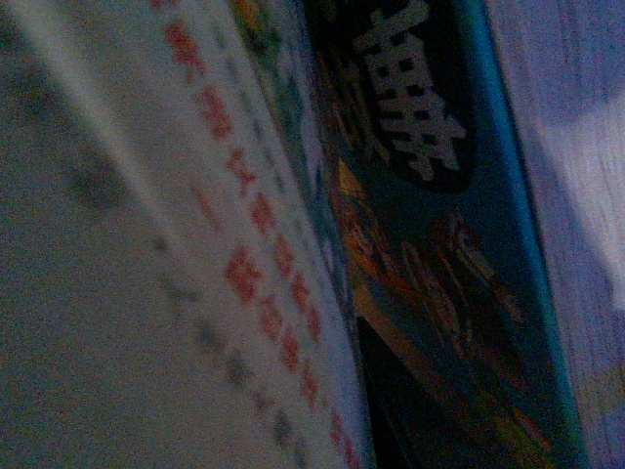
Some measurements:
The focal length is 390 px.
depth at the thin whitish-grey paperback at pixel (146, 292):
1.7 inches
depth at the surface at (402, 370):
2.9 inches
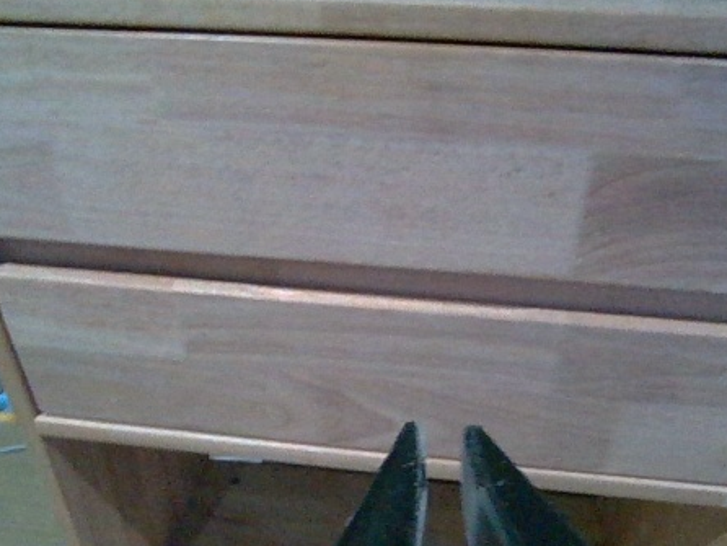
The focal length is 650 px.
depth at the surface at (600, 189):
14.1 inches
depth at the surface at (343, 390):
18.0 inches
